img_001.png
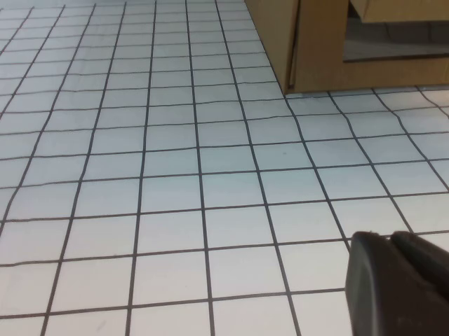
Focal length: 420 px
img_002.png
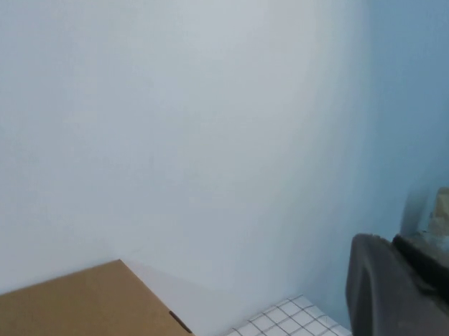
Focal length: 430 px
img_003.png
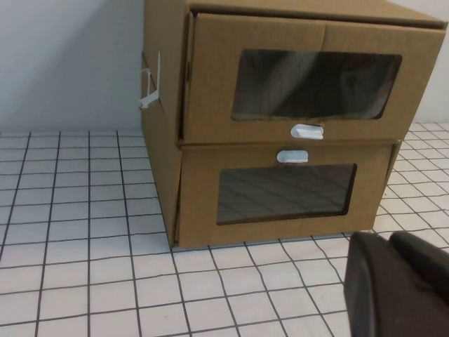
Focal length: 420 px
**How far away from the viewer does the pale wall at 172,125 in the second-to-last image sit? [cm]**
Around 67.2 centimetres.

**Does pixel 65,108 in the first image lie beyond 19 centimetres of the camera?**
Yes.

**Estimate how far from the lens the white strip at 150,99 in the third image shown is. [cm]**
Around 59.7 centimetres.

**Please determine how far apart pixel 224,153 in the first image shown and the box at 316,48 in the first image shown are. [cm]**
Around 14.1 centimetres.

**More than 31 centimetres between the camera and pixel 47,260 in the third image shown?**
Yes.

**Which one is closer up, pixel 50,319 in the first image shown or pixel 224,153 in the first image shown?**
Pixel 50,319 in the first image shown.

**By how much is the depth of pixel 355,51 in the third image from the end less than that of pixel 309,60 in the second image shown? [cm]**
42.1 centimetres.

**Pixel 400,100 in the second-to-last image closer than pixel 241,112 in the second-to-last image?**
No.

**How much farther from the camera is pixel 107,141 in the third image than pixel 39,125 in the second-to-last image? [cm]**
19.0 centimetres.

